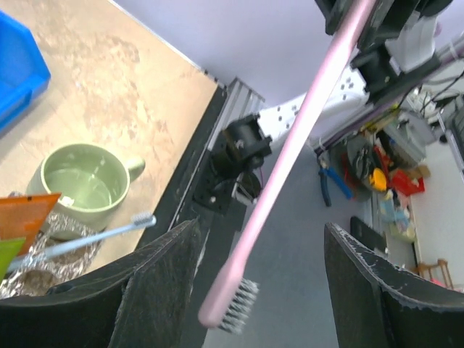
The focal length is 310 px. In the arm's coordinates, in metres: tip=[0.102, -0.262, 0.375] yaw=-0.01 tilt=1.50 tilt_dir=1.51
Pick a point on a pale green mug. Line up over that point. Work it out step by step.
Pale green mug: pixel (81, 172)
Going straight down, the gripper lands at: (81, 337)
Error right in the picture ≈ -0.076 m
Error up in the picture ≈ 0.189 m
Picture right, in the arm's axes = (cos(yaw), sin(yaw)) = (cos(-0.01), sin(-0.01)) = (1.000, -0.010)
Picture up, in the arm's axes = (-sin(yaw), cos(yaw)) = (0.010, 1.000)
Move = error right · picture right + error up · picture up = -0.076 · (1.000, -0.010) + 0.189 · (0.010, 1.000) = (-0.074, 0.190) m
Goal = tip + move = (0.102, -0.262) + (-0.074, 0.190) = (0.028, -0.072) m
Distance to move = √((-0.074)² + 0.190²) = 0.204 m
Lined up before the move (within 0.02 m)? 0.204 ≥ 0.02, so no
